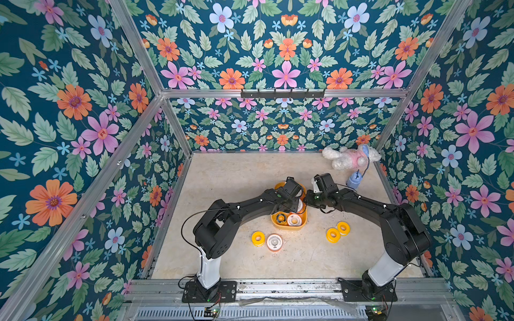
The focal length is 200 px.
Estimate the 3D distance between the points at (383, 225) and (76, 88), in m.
0.930
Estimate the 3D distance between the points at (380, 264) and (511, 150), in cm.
49.8
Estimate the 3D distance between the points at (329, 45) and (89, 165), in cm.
96.0
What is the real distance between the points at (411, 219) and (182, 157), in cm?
118.0
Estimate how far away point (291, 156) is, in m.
1.212
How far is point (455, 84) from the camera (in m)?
0.726
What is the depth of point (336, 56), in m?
0.831
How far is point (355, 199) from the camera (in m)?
0.625
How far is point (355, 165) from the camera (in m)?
1.073
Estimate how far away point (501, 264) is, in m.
0.590
